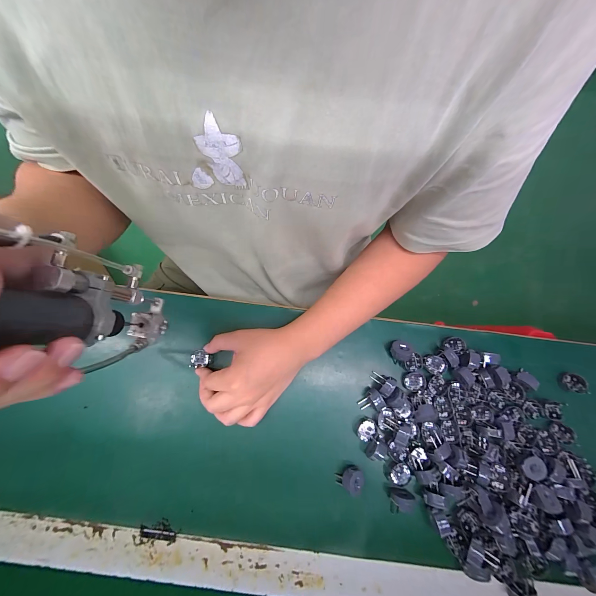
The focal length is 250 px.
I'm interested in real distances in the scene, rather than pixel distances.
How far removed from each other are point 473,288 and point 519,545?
42.20 inches

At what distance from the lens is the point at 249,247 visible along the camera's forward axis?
316mm

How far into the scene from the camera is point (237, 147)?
20.2 centimetres

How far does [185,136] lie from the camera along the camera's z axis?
199 mm

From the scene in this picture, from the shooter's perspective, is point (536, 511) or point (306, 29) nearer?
point (306, 29)

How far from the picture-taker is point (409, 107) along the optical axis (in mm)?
166

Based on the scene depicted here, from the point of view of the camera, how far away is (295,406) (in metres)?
0.350

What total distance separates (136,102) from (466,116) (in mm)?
229

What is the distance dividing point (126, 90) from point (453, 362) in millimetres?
440

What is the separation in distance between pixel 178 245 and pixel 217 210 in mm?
96

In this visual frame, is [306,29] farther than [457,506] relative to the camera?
No

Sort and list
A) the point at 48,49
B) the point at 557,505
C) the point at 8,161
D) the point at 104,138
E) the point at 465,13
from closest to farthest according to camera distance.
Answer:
1. the point at 465,13
2. the point at 48,49
3. the point at 104,138
4. the point at 557,505
5. the point at 8,161

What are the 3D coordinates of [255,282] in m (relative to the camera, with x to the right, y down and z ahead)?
(-0.065, -0.023, 0.390)

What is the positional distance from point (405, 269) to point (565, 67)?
0.672 feet

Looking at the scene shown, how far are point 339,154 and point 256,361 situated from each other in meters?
0.230

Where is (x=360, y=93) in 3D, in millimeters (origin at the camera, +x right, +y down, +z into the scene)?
(39, -129, 160)

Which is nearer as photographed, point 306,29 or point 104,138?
point 306,29

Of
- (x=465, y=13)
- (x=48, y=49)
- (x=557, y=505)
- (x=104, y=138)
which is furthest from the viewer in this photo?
(x=557, y=505)

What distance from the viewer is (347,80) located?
155 mm

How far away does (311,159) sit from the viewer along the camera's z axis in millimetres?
198

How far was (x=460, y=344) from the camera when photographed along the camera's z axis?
36.1 cm

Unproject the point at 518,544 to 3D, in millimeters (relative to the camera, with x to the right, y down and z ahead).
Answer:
(257, 288, 296)

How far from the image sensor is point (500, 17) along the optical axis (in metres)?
0.133
